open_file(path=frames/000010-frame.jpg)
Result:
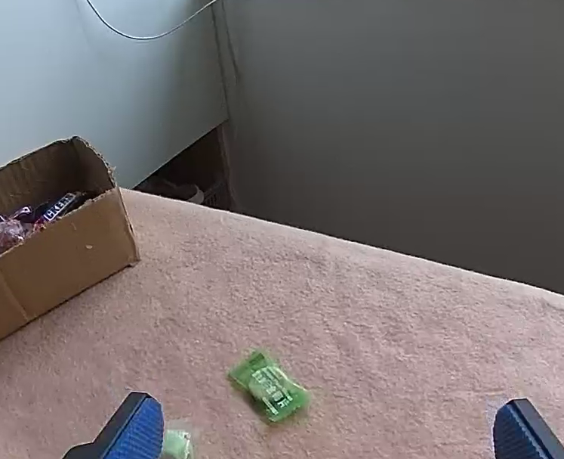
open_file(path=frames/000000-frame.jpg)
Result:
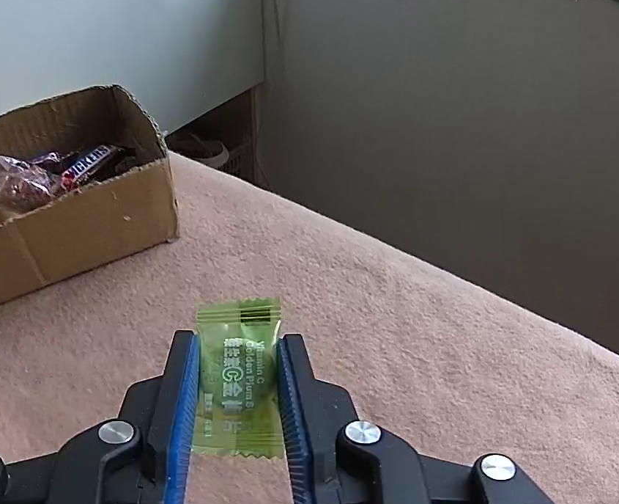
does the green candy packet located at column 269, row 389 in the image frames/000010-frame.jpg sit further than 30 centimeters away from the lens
no

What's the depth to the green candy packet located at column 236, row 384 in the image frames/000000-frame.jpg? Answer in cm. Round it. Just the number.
12

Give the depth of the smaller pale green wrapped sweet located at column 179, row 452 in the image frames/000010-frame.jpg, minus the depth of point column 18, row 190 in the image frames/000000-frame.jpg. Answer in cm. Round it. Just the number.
-5

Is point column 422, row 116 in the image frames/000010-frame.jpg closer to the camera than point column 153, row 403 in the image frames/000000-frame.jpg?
no

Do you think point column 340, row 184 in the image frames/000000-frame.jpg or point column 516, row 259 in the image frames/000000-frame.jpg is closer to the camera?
point column 516, row 259 in the image frames/000000-frame.jpg

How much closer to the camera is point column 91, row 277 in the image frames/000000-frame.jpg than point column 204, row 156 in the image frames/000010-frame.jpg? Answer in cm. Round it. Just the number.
66

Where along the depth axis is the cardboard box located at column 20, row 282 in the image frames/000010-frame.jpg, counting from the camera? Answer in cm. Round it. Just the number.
29

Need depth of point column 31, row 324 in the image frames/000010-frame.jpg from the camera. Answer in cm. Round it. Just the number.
31

